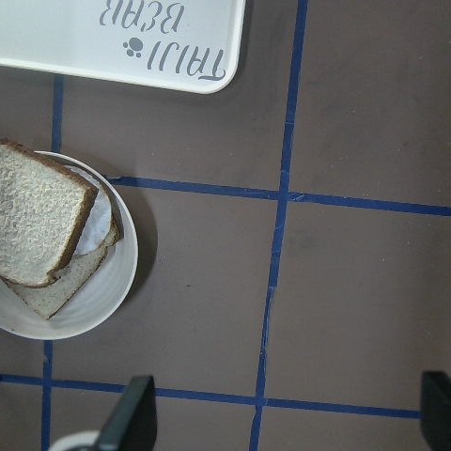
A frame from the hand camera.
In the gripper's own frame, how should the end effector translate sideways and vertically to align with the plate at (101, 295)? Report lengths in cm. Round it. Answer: Move 18 cm to the left and 6 cm down.
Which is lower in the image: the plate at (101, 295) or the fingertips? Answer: In the image, the fingertips appear lower than the plate at (101, 295).
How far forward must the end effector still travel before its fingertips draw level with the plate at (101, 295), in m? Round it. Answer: 0.32 m from the fingertips.
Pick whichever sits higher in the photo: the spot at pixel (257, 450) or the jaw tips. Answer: In the photo, the jaw tips appear higher than the spot at pixel (257, 450).
